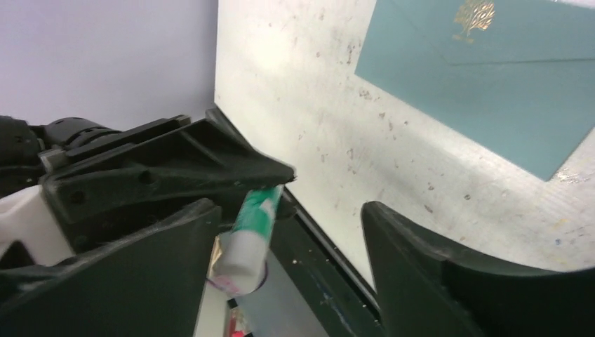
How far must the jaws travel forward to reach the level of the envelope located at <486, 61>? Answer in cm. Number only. 14.2
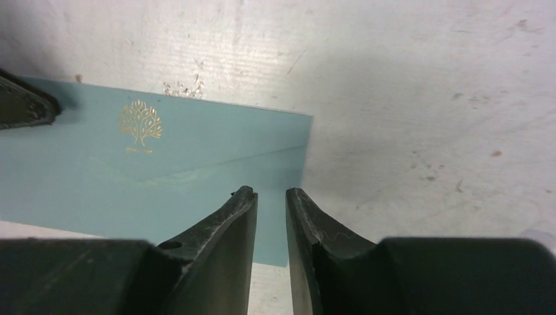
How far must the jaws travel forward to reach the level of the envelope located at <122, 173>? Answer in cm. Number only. 3.7
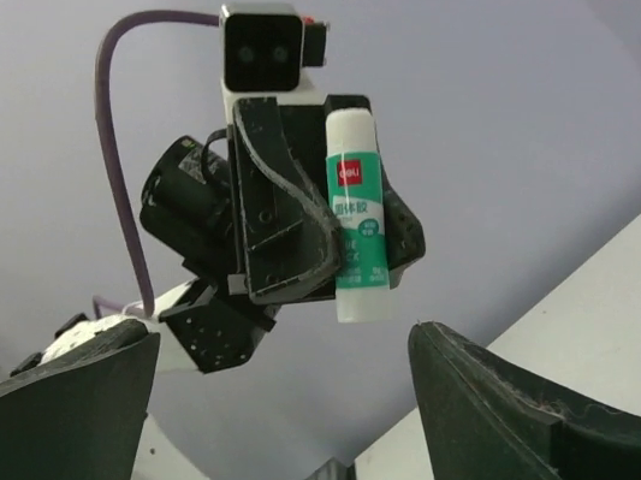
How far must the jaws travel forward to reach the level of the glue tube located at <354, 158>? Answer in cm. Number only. 6.2
